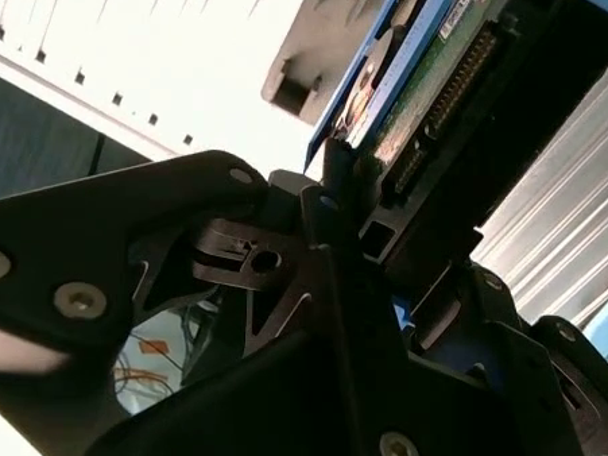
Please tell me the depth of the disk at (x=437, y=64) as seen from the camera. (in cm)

12.9 cm

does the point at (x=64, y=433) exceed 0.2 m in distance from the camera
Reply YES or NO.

NO

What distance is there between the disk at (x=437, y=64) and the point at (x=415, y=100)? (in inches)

0.4 in

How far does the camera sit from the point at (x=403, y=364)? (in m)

0.082 m

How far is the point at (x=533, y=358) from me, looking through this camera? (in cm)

9.6 cm

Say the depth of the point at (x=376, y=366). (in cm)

7.9 cm

